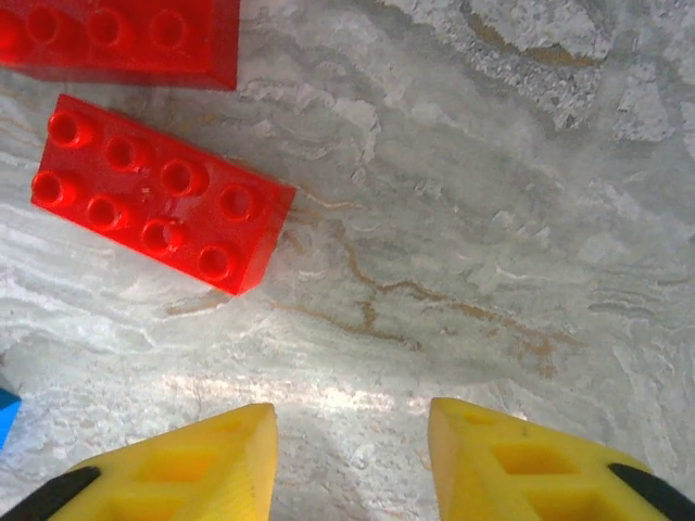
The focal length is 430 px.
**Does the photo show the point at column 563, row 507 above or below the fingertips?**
The point at column 563, row 507 appears below the fingertips in the photo.

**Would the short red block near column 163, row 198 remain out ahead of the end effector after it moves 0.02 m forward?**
yes

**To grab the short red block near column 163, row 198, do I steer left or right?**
The short red block near column 163, row 198? left.

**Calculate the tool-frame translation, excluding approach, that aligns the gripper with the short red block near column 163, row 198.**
The gripper should go 0.048 m left and 0.040 m up.

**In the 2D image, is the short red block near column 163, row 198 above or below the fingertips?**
The short red block near column 163, row 198 appears above the fingertips in the 2D image.

